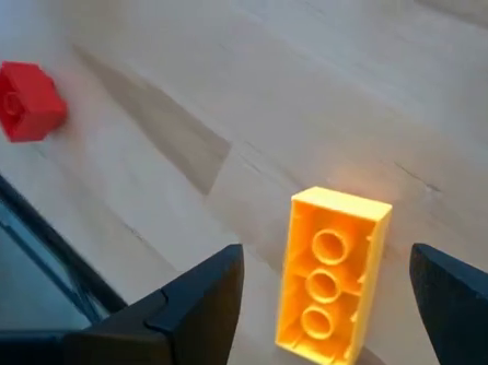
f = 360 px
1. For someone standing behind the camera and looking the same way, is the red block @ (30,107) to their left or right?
left
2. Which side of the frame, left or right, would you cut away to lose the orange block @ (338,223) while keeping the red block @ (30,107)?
right
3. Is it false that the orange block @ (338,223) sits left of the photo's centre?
yes
